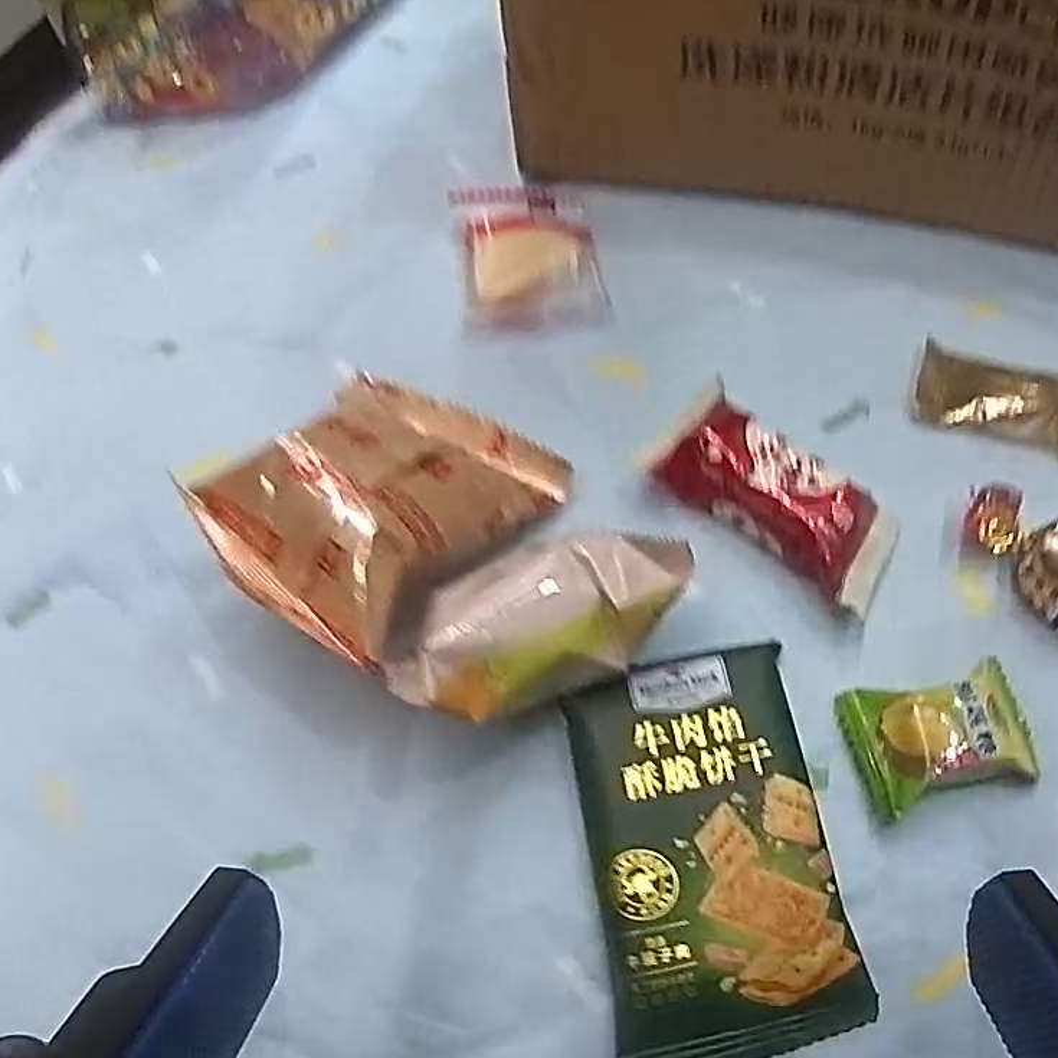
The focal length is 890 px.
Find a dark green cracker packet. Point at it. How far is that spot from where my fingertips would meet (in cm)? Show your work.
Where the fingertips would meet: at (622, 863), depth: about 13.1 cm
Dark green cracker packet: at (733, 956), depth: about 16.4 cm
Forward = object depth - fingertip depth = 16.4 - 13.1 = 3.3 cm
Right of the fingertips: about 2.1 cm
Down from the fingertips: about 2.8 cm
Total distance = sqrt(forward^2 + right^2 + down^2) = sqrt(3.3^2 + 2.1^2 + 2.8^2) = 4.8 cm
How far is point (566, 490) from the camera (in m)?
0.217
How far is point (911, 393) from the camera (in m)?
0.231
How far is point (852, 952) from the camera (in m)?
0.165
